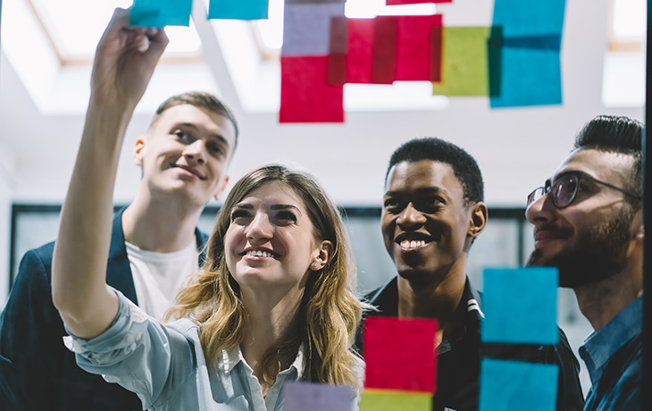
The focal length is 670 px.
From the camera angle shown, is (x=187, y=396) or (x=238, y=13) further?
(x=187, y=396)

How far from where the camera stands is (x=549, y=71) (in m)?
0.84

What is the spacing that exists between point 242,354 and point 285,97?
53 centimetres

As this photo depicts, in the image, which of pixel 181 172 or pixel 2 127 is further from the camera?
pixel 2 127

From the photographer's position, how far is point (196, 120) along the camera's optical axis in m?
1.50

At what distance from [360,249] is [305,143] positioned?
2.56 feet

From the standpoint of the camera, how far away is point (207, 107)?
152 centimetres

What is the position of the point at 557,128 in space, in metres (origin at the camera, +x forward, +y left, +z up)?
(2.57, -0.90, 0.30)

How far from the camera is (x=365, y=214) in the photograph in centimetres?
317

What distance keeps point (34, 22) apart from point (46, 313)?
3.20 feet

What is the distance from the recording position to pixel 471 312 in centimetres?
123

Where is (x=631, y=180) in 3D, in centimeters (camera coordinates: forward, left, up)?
(93, -43, 3)

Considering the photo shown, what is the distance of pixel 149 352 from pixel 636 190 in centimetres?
76

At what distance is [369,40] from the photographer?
0.88 m

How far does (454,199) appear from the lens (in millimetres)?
1201

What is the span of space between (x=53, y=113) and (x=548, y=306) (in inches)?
67.5

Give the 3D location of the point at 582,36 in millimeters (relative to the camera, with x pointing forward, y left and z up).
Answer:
(1900, -734, 484)

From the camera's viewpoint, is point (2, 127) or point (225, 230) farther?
point (2, 127)

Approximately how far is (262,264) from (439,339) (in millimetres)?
360

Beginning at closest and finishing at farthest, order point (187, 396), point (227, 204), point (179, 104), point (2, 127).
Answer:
point (187, 396), point (227, 204), point (179, 104), point (2, 127)

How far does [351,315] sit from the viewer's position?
1308mm

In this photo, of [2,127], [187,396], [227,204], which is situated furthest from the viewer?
[2,127]

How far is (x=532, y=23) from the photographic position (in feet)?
2.78
